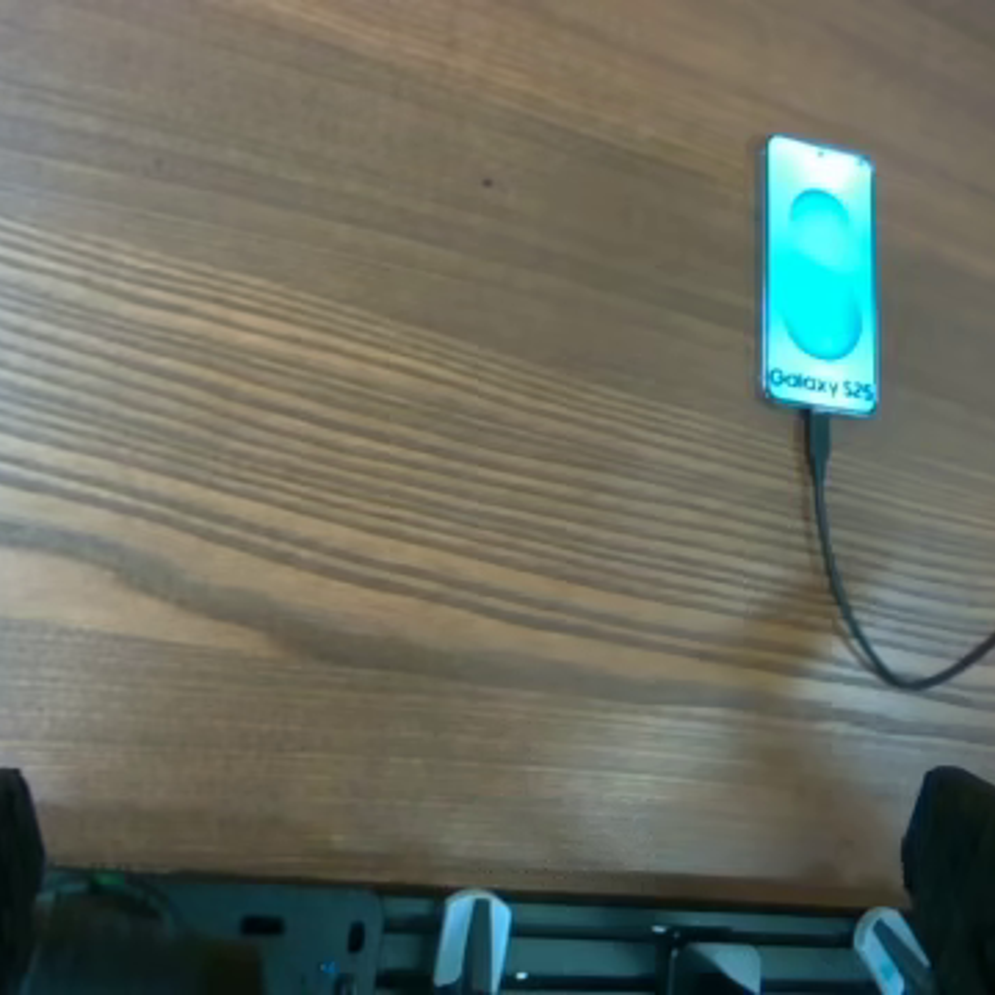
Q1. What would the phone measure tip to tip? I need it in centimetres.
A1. ~14.2 centimetres.

